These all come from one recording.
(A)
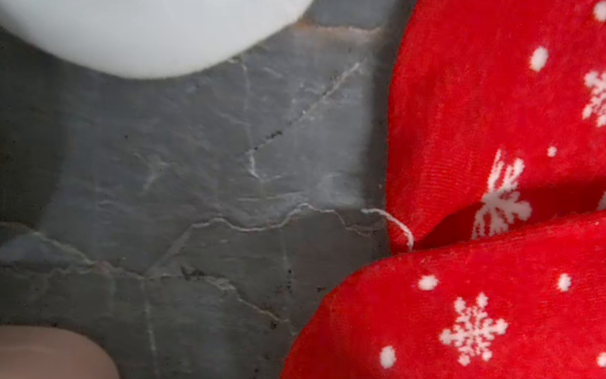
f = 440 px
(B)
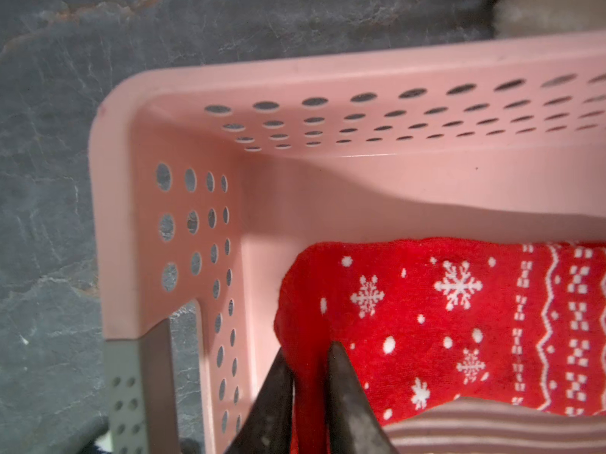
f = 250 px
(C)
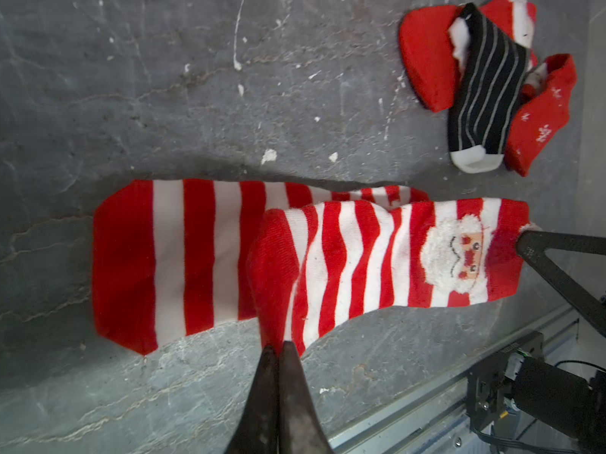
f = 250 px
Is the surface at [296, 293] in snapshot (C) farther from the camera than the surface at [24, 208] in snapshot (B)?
no
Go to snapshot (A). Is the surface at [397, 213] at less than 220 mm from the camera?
yes
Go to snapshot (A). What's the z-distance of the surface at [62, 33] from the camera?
87 mm
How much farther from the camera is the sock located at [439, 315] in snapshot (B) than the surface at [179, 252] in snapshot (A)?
27 mm
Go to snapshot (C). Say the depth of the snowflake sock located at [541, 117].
333 mm
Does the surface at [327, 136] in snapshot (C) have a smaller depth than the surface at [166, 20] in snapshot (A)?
no
